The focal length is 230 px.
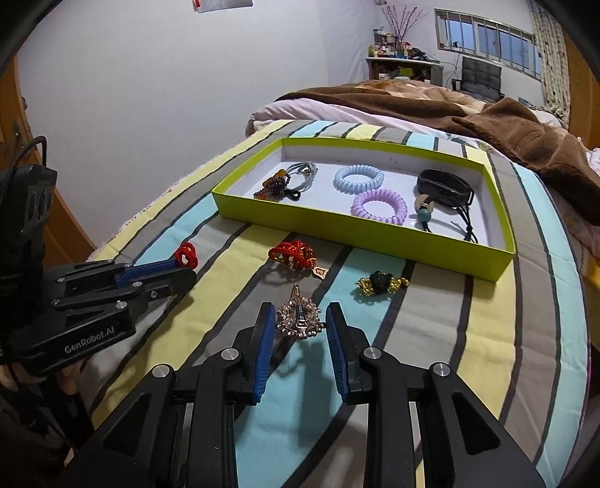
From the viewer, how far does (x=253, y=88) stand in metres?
1.185

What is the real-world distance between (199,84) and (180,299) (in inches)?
52.00

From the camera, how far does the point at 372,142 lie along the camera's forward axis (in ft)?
0.823

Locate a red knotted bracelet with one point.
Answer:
(294,254)

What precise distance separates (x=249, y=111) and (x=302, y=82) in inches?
20.90

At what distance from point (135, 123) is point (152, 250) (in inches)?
43.42

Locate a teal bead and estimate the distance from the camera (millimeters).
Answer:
(426, 214), 177 millimeters

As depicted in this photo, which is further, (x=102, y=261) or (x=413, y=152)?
(x=413, y=152)

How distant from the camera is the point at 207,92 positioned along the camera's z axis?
100.8 cm

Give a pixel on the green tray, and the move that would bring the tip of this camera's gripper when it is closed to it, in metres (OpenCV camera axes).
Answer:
[360, 229], offset (0.044, -0.053, 0.035)

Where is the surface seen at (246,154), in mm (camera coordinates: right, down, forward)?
(-88, -166, 362)

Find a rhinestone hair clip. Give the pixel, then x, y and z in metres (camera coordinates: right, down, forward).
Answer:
(299,317), at (0.001, 0.038, 0.131)

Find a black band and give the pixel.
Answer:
(444, 187)

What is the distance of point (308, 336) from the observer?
0.409ft

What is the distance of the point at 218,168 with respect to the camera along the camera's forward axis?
342 mm

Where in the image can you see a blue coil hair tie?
(359, 178)

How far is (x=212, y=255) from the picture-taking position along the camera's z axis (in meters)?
0.203

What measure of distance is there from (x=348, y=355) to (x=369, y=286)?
7.5 cm

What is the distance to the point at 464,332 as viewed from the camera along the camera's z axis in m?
0.115

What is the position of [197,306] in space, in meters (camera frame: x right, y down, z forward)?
(-0.080, 0.043, 0.166)

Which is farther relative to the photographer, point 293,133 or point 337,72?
point 337,72

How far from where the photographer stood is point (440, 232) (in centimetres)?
17.5

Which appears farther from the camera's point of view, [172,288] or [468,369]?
[172,288]
